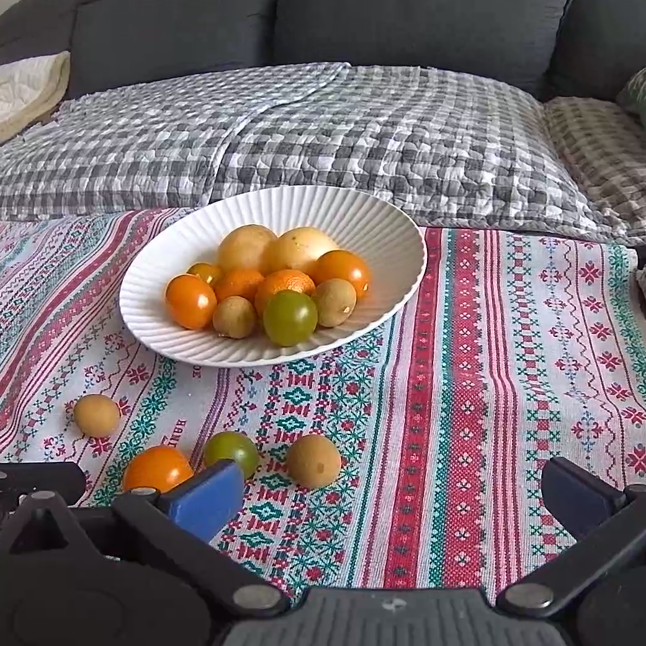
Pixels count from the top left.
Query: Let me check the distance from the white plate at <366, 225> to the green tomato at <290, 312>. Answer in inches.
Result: 5.4 inches
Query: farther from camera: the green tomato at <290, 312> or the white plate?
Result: The white plate
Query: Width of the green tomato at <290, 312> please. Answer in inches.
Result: 1.1 inches
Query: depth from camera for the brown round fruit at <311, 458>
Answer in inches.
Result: 8.4 inches
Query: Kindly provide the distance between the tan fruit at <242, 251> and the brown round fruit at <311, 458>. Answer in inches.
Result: 6.3 inches
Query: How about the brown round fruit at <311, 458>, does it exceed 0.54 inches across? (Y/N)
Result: Y
